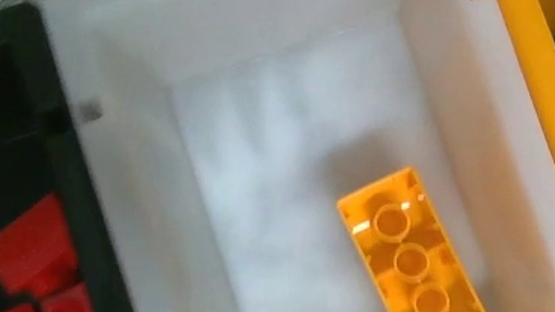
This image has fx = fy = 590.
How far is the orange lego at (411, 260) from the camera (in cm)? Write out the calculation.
Actual size: about 3.1 cm
Edges: (373, 280), (449, 242)
Size in the image = sqrt((449 - 373)^2 + (280 - 242)^2) = 85 px
Depth = focal length * actual size / size in the image = 590 * 3.1 / 85 = 21.5 cm
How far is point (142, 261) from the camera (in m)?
0.156
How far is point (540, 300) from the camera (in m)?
0.182
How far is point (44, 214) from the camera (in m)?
0.202
